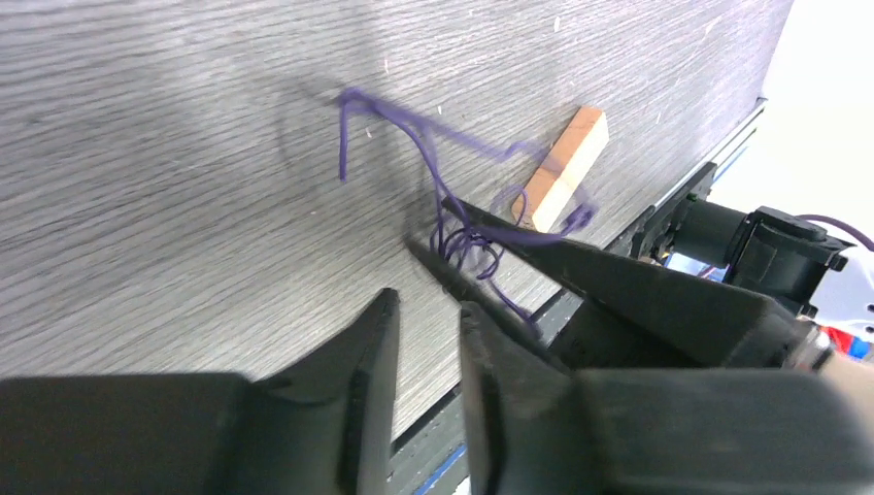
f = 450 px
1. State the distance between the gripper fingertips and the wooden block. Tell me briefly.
It's 12.1 cm.
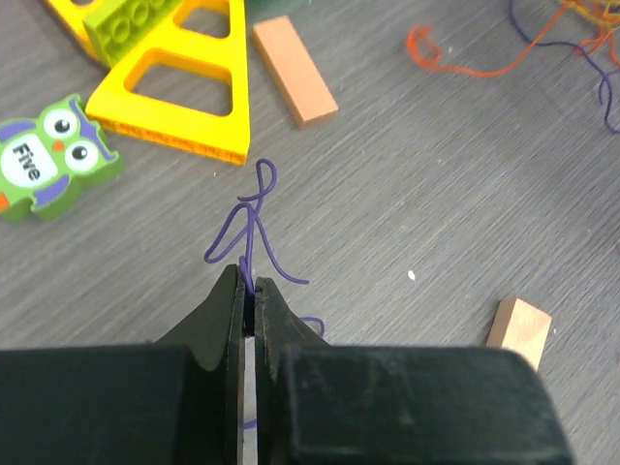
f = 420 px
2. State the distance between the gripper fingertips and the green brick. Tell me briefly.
It's 17.6 cm.
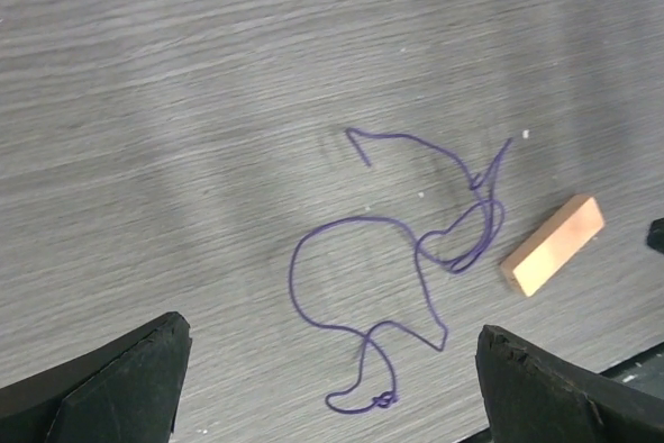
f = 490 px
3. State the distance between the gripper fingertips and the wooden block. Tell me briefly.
It's 20.6 cm.
